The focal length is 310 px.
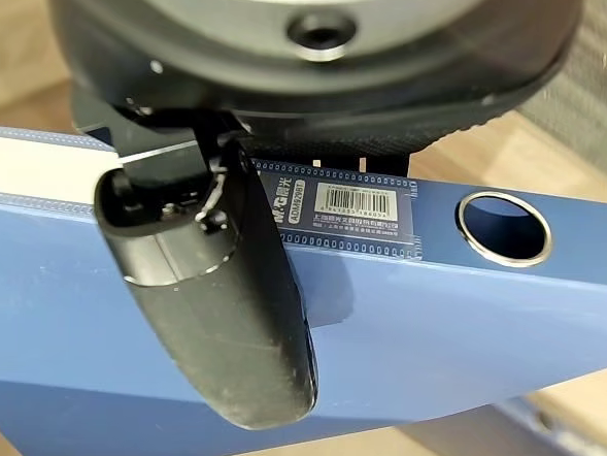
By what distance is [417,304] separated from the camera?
96 millimetres

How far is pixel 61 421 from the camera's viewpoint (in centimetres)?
16.4

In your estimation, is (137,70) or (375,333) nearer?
(137,70)

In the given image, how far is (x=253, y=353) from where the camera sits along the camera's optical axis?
6.6cm

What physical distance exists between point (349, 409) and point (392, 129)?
0.14 metres

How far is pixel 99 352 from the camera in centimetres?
12.1

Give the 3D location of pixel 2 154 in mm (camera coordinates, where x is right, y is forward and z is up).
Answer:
(-88, 91, 21)

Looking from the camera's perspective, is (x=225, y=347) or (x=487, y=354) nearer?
(x=225, y=347)

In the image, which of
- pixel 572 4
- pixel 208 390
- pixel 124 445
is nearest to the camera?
pixel 572 4

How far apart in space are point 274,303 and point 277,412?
0.04 m

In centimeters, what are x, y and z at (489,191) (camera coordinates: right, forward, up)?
(6.1, 10.3, 1.2)

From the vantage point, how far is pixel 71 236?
84 millimetres

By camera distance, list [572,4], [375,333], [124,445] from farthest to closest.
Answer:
[124,445], [375,333], [572,4]

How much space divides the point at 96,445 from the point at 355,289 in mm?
210

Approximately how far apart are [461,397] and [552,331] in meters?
0.06

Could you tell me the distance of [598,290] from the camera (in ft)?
0.28

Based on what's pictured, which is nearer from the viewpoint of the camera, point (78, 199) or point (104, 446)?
point (78, 199)

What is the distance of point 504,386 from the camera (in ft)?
0.42

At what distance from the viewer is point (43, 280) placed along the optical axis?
96mm

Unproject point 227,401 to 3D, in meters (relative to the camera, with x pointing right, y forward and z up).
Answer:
(-0.019, 0.074, -0.043)

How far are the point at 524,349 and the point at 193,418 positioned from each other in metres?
0.15

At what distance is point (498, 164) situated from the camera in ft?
1.73

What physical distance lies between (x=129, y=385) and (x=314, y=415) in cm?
8.9
